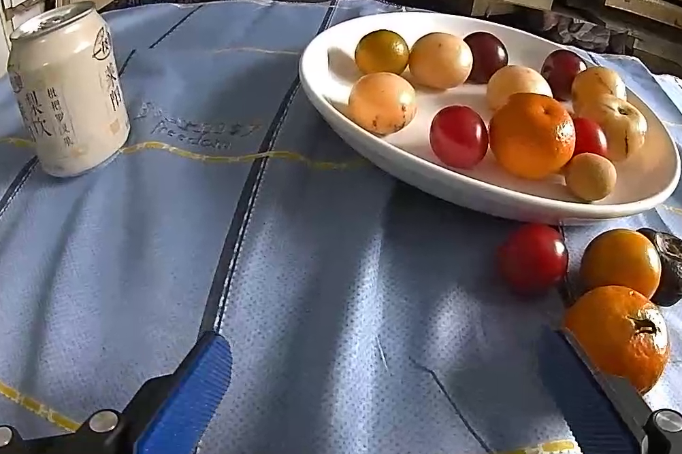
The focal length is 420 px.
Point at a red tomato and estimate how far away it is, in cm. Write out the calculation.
Position in the image: (531, 258)
Opposite edges: (532, 223), (532, 295)
Size in the image = 295 − 223 = 72 px
True size ≈ 3.0 cm
Depth = focal length × true size ÷ size in the image = 420 × 3.0 ÷ 72 = 17.5 cm
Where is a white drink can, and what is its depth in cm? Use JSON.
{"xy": [69, 90], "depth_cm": 15.8}
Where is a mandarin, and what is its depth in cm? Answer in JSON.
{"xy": [619, 335], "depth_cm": 12.1}
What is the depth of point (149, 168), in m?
0.202
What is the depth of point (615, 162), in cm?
23.6
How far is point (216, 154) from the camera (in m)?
0.218
